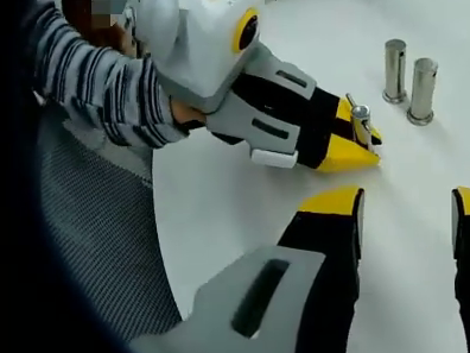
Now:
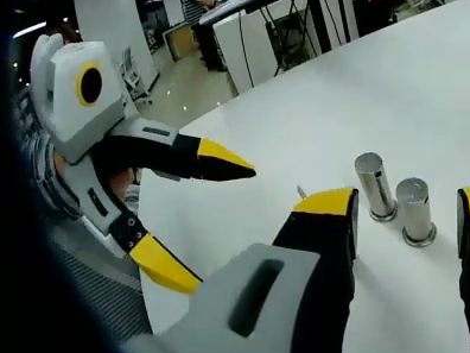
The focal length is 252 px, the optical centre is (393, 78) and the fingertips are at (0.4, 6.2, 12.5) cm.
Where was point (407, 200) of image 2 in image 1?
[419, 70]
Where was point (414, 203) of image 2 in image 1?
[424, 72]
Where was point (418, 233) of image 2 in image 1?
[421, 112]
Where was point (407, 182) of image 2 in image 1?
[421, 60]
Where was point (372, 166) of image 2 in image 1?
[397, 49]
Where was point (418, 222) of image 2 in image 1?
[422, 101]
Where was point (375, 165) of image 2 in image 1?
[400, 48]
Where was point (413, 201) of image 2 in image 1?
[424, 71]
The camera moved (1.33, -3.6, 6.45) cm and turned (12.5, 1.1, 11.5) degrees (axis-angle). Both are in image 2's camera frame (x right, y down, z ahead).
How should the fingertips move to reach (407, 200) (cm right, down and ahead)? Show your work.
In image 1: (419, 70)
Lens distortion: too large to triangulate
Depth: about 13.3 cm
Right of the camera: about 0.8 cm
Down from the camera: about 7.0 cm
Offset = (right, down, depth) - fingertips = (0.8, 7.0, 13.3) - (0.4, 6.2, 12.5) = (0.4, 0.8, 0.8) cm
Would the fingertips close on that exact spot? maybe
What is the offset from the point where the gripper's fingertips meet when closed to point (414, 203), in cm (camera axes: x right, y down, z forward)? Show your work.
In image 1: (424, 72)
Lens distortion: too large to triangulate
Depth: about 13.2 cm
Right of the camera: about 1.2 cm
Down from the camera: about 7.2 cm
Offset = (right, down, depth) - fingertips = (1.2, 7.2, 13.2) - (0.4, 6.2, 12.5) = (0.8, 1.0, 0.7) cm
Would the fingertips close on that exact spot? maybe
